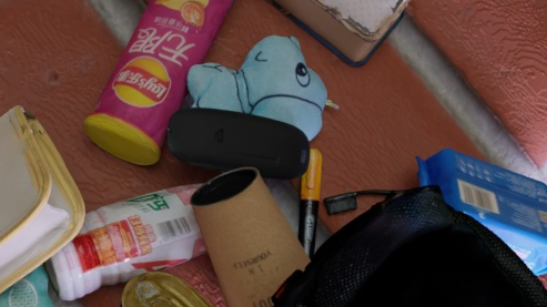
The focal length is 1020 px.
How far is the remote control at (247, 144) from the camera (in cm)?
85.7
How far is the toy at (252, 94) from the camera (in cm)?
91.1
